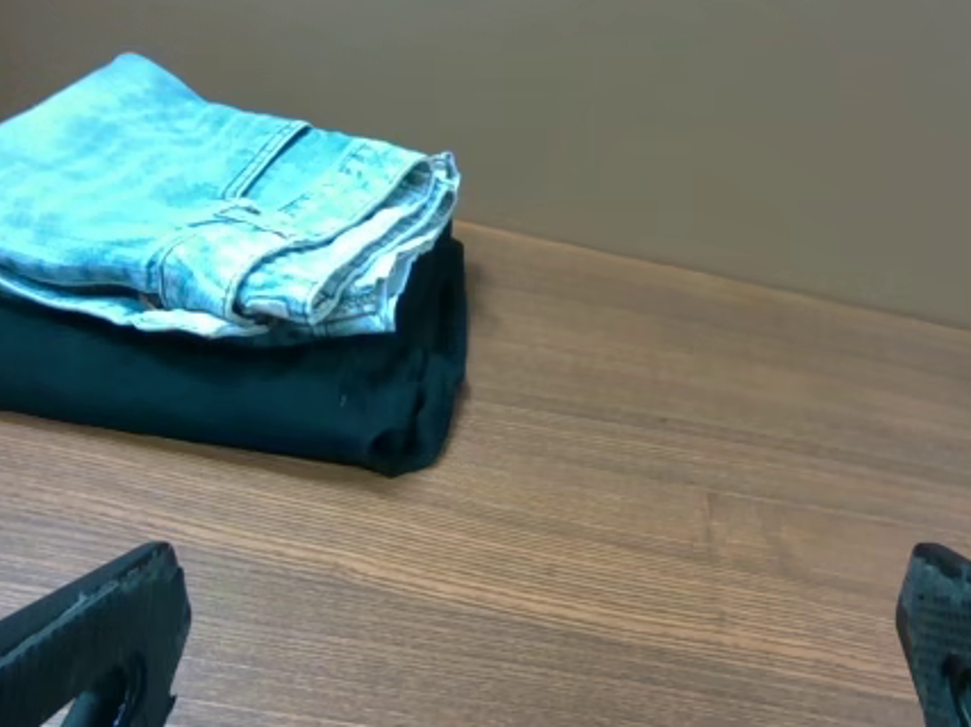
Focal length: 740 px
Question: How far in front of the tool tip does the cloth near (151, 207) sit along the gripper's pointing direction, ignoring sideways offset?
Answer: 28.1cm

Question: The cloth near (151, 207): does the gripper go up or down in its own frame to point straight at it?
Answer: down

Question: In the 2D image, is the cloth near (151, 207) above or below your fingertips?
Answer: above

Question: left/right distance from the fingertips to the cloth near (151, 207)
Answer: left: 19.8cm

